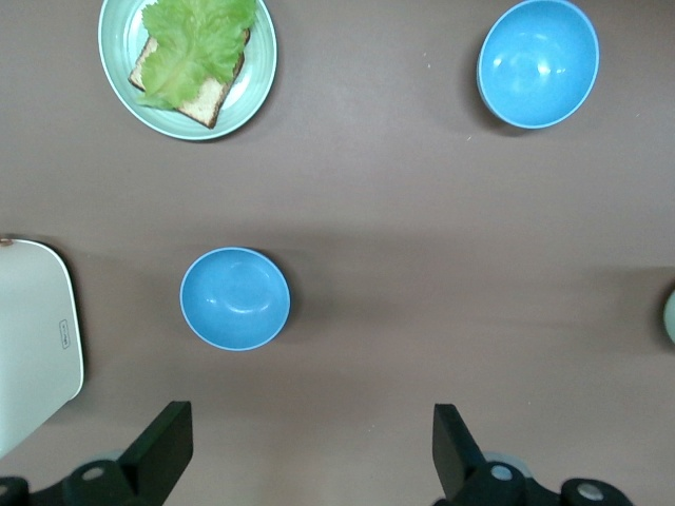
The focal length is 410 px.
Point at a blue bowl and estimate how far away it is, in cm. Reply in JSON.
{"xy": [540, 53], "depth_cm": 48.1}
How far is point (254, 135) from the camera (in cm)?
50.4
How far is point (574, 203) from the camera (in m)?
0.532
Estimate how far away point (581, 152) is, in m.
0.517
